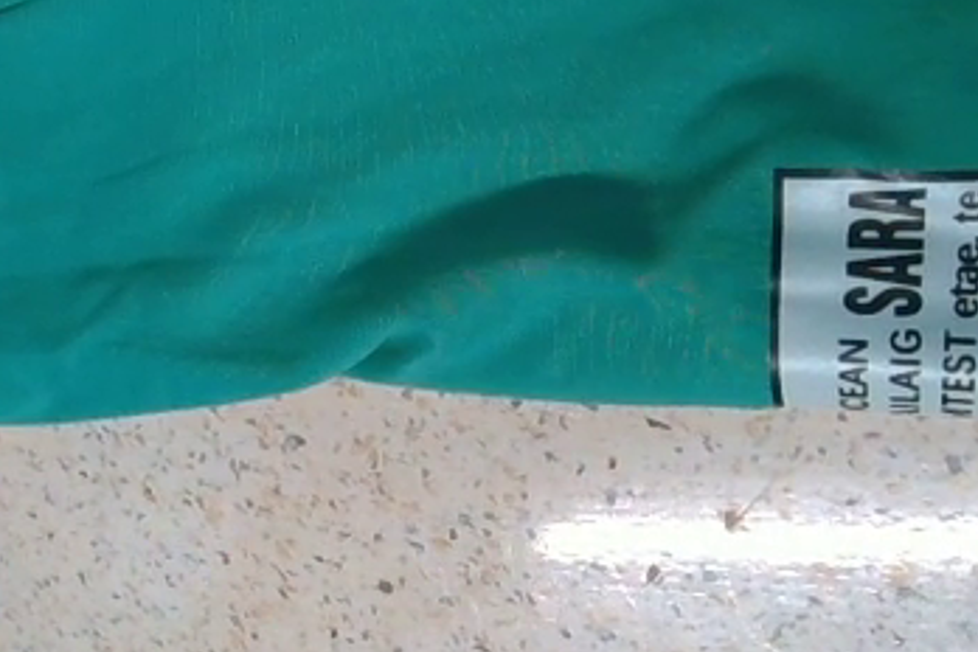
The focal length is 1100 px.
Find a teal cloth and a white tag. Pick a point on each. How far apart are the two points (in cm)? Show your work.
Teal cloth: at (209, 21), depth ≈ 20.3 cm
White tag: at (914, 279), depth ≈ 15.1 cm
Gap across the image ≈ 11.6 cm
Depth gap = 20.3 - 15.1 = 5.2 cm
Distance = √(gap across the image² + depth gap²) = √(11.6² + 5.2²) = 12.7 cm
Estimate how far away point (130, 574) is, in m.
0.286
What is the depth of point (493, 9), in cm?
17.3
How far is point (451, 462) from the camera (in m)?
0.214
